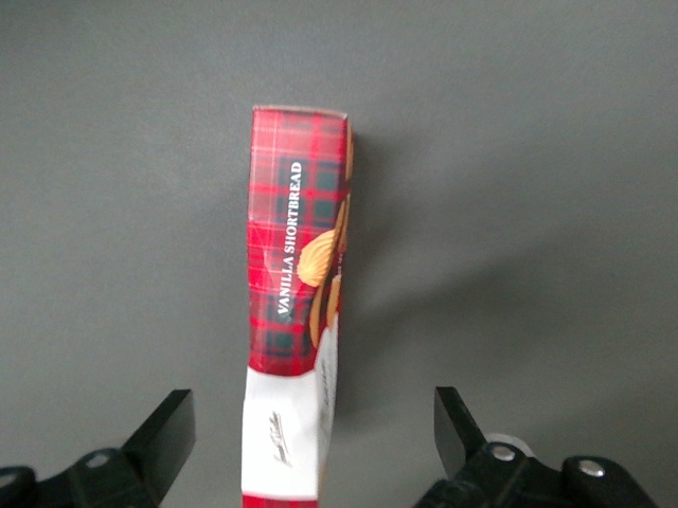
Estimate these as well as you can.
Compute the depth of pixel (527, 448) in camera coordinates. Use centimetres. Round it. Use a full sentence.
The depth of pixel (527, 448) is 31 cm.

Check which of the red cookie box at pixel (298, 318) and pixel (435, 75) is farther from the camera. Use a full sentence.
Between the red cookie box at pixel (298, 318) and pixel (435, 75), the greater distance from the camera belongs to pixel (435, 75).

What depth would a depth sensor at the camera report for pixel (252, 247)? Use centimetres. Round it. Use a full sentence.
The range from the camera to pixel (252, 247) is 17 cm.

